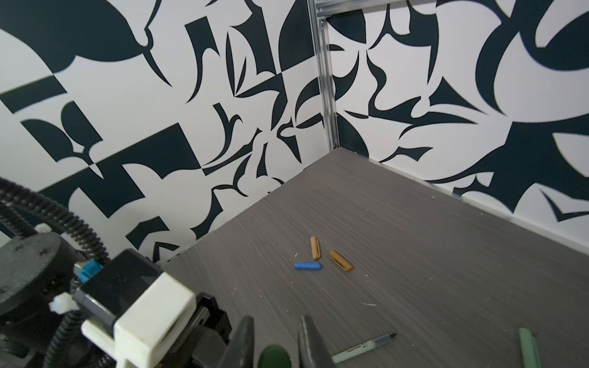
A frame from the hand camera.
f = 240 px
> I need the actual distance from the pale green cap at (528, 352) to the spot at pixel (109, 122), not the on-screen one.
83.9 cm
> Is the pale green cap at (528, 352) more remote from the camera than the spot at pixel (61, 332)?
yep
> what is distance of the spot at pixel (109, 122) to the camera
50.9 cm
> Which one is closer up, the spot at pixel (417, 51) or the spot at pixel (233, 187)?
the spot at pixel (417, 51)
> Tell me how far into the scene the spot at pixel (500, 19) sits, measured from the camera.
42.5 cm
